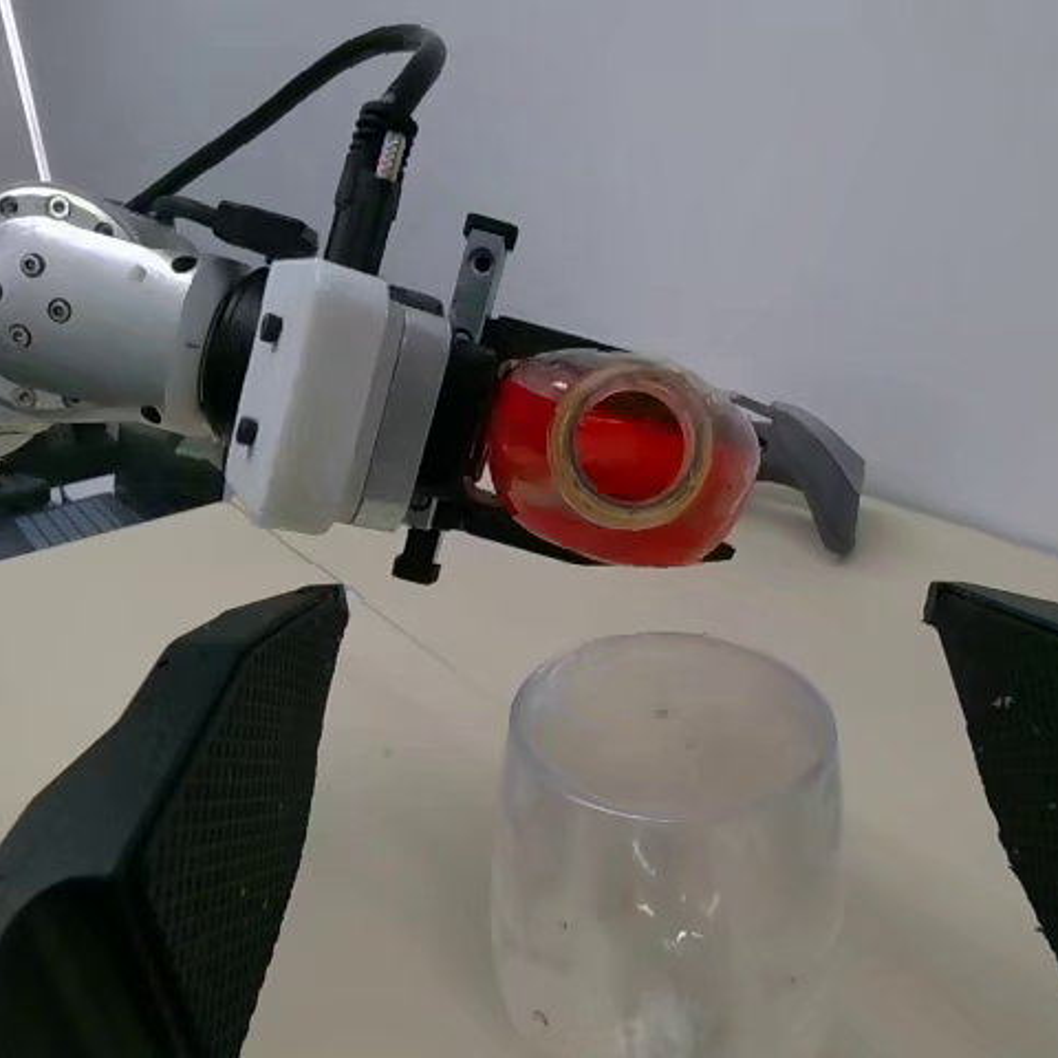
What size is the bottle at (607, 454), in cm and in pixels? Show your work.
True span ≈ 5.6 cm
Edges: (490, 419), (745, 495)
Span in pixels = √((745 - 490)² + (495 - 419)²) = 266 px
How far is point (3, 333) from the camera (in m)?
0.201
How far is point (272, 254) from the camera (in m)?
0.211
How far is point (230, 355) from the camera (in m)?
0.203
